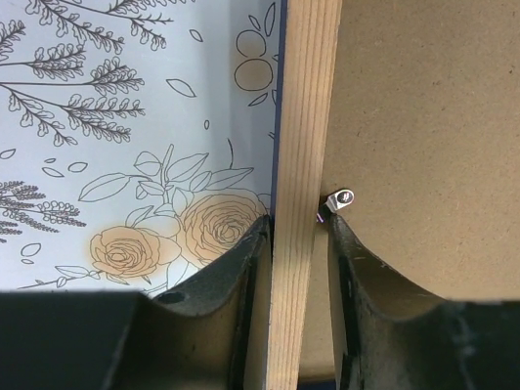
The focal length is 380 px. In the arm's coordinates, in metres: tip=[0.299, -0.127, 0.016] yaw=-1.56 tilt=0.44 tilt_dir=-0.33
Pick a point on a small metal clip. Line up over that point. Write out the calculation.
Small metal clip: at (339, 199)
Spot straight below the gripper: (299, 227)
Offset right in the image ≈ 0.016 m
Offset up in the image ≈ 0.008 m
Image right, in the arm's axes = (cos(yaw), sin(yaw)) = (cos(-1.56), sin(-1.56)) = (0.011, -1.000)
Image up, in the arm's axes = (-sin(yaw), cos(yaw)) = (1.000, 0.011)
Move = offset right * image right + offset up * image up = 0.016 * (0.011, -1.000) + 0.008 * (1.000, 0.011) = (0.008, -0.016) m
Target = tip + move = (0.299, -0.127) + (0.008, -0.016) = (0.307, -0.143) m
Distance to move = sqrt(0.008^2 + (-0.016)^2) = 0.018 m
Lined up to begin with (within 0.02 m)? 0.018 < 0.02, so yes
